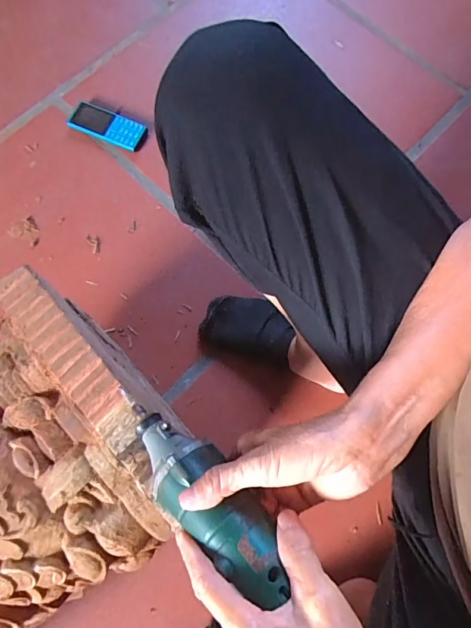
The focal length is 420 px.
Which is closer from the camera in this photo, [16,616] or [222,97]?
[222,97]

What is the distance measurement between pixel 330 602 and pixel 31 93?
962 millimetres

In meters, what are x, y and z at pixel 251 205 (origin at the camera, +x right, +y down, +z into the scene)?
(0.011, -0.071, 0.278)

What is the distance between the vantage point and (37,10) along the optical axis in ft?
2.59

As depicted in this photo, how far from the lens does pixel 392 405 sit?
286 mm

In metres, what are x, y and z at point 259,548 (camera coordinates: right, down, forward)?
(0.016, 0.153, 0.277)

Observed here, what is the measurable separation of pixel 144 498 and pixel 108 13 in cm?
87.5

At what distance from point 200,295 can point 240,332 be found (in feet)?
0.29

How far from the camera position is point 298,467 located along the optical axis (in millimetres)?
278

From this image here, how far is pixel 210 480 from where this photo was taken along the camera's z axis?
0.29 metres

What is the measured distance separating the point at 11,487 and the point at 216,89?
35.5 centimetres

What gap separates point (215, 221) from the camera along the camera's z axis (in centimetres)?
29.4

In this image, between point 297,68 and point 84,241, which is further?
point 84,241

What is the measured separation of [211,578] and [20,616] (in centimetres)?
25.1

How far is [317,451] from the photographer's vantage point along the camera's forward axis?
0.28 meters

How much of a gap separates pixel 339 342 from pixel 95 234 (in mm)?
468

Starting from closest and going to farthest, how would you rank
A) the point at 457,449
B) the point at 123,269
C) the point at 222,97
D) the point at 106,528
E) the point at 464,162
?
the point at 222,97 → the point at 457,449 → the point at 106,528 → the point at 123,269 → the point at 464,162

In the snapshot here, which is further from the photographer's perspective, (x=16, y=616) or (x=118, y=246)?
(x=118, y=246)

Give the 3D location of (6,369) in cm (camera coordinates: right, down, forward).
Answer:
(-21.9, 5.2, 40.4)

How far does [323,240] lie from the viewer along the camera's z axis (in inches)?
11.56

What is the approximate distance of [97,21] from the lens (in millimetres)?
806

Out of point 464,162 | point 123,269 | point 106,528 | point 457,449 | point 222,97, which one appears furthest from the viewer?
point 464,162

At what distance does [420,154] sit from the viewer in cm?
72.4
